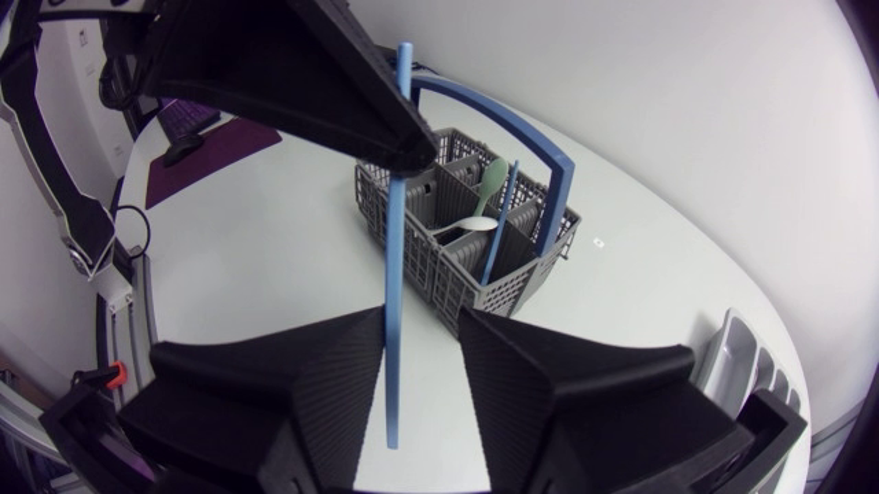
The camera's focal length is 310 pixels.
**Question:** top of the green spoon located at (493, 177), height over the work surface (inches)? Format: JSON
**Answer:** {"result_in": 6.5}

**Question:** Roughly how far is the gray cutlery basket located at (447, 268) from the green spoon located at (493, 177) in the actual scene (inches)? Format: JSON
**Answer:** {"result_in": 3.7}

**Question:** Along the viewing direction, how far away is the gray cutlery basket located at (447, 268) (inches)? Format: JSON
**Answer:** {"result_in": 10.0}

